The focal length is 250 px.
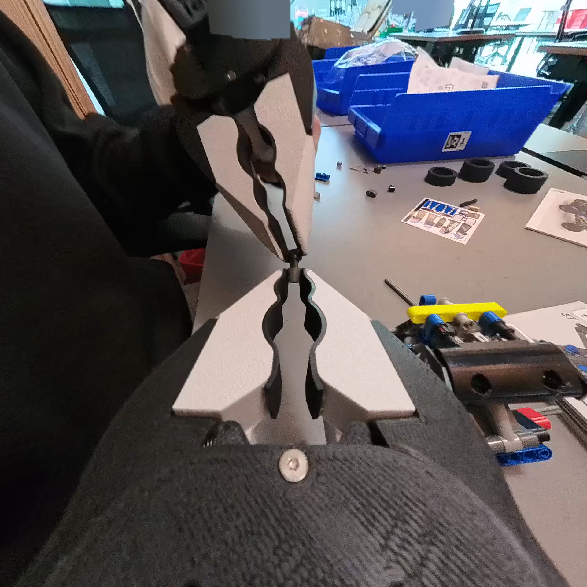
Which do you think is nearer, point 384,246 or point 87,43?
point 384,246

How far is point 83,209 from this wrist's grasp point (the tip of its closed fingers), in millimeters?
177

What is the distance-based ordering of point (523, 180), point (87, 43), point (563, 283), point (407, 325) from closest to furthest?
point (407, 325) → point (563, 283) → point (523, 180) → point (87, 43)

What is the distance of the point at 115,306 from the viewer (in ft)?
0.654

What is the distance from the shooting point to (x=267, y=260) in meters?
0.275

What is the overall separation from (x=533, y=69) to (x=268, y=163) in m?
5.683

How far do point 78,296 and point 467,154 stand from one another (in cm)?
60.6

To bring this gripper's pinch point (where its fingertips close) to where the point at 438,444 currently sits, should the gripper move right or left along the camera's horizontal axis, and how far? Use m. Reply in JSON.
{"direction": "right", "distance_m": 0.033}

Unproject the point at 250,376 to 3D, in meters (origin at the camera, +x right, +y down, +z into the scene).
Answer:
(-0.013, 0.024, 0.072)

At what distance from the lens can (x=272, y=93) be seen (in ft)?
0.467

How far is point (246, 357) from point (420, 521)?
0.055 metres

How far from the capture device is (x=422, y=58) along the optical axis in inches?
20.00

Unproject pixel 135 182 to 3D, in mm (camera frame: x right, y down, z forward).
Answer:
(-182, -128, 283)

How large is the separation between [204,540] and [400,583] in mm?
31

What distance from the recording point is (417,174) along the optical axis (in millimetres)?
418

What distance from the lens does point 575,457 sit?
0.145 m

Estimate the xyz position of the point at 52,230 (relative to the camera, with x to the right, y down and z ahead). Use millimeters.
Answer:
(-162, -42, 165)

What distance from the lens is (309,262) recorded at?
27.1cm

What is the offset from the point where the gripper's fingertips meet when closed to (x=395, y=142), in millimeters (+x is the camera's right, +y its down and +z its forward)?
(175, -245, 270)

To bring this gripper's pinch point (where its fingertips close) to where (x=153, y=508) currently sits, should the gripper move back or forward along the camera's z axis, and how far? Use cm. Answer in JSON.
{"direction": "back", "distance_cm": 10.9}

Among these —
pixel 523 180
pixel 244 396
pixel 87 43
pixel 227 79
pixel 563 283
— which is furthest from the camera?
pixel 87 43

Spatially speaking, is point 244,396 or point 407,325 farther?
point 407,325

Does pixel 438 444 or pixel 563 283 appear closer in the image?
pixel 438 444

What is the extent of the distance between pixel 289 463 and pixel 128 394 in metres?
0.172

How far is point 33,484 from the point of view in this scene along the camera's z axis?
0.121m

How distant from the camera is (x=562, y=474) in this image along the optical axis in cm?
14.0

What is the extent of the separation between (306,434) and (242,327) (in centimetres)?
10.6
